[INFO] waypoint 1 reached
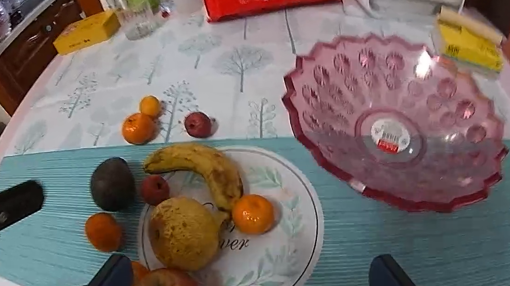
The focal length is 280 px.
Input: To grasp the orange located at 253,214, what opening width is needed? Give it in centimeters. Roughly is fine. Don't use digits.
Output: Five centimetres
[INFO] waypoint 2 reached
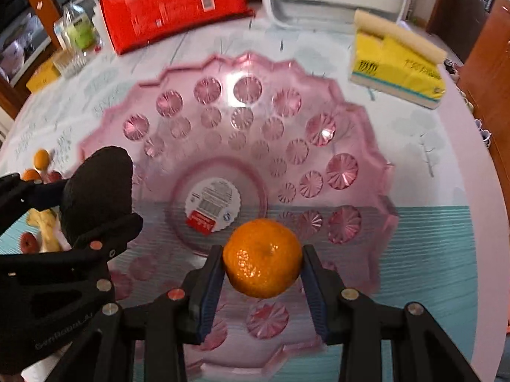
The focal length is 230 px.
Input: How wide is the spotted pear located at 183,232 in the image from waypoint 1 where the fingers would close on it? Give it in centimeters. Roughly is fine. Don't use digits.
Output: Seven centimetres
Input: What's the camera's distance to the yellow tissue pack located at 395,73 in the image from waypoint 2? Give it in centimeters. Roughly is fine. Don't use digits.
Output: Twenty-two centimetres
